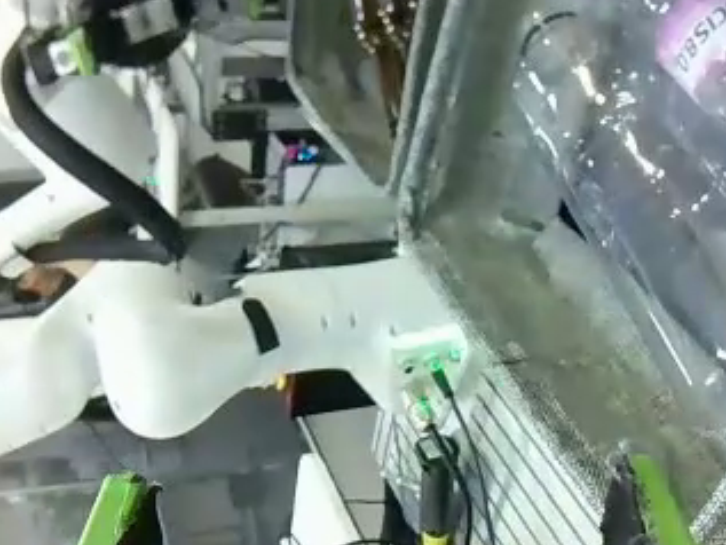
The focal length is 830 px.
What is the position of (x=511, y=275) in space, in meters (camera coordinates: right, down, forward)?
(0.082, 0.002, 0.454)

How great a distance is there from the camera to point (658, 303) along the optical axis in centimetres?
42.1

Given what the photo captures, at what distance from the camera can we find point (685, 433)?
0.359m

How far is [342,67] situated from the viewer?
76.9 cm

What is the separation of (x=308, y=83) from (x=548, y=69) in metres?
0.330

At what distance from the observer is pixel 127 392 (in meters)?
0.802

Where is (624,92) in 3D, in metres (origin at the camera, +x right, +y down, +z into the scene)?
(0.141, -0.098, 0.433)

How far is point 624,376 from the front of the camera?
391 mm

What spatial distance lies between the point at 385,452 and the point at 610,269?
0.743m

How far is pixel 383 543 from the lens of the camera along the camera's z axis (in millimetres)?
1076

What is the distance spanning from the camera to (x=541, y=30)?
1.482 feet

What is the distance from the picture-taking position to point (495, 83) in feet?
1.546

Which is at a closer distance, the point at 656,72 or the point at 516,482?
the point at 656,72

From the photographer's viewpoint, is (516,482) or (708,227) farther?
(516,482)

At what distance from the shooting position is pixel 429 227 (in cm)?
47.9

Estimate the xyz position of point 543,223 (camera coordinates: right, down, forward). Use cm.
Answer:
(10.9, -3.0, 49.6)

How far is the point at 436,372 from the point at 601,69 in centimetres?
51.6

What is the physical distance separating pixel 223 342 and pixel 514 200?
426mm

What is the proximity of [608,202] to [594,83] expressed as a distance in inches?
2.64

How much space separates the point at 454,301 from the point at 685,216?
0.126m
